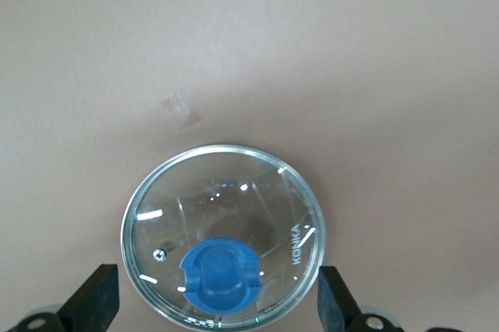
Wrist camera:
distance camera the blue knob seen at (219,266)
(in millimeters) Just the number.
245
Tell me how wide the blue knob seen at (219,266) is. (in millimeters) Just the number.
53
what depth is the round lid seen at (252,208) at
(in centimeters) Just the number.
29.1
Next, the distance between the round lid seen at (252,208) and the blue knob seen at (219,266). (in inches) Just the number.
2.5
